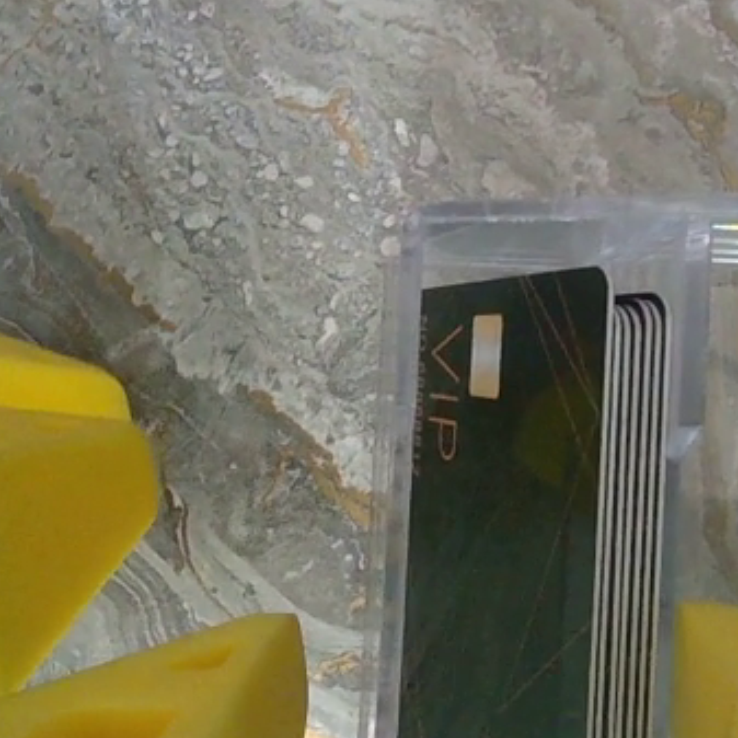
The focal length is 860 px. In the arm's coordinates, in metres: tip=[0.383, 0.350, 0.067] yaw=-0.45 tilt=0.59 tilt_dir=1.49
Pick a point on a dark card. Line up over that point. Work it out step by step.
Dark card: pixel (504, 493)
Where the gripper would land: (485, 648)
Offset right in the image ≈ 0.003 m
Offset up in the image ≈ 0.017 m
Image right, in the arm's axes = (cos(yaw), sin(yaw)) = (cos(-0.45), sin(-0.45)) = (0.900, -0.435)
Image up, in the arm's axes = (-sin(yaw), cos(yaw)) = (0.435, 0.900)
Move = offset right · image right + offset up · image up = 0.003 · (0.900, -0.435) + 0.017 · (0.435, 0.900) = (0.010, 0.014) m
Goal = tip + move = (0.383, 0.350) + (0.010, 0.014) = (0.393, 0.364) m
Length of the move = √(0.010² + 0.014²) = 0.017 m
Already lined up (within 0.02 m)? 0.017 < 0.02, so yes
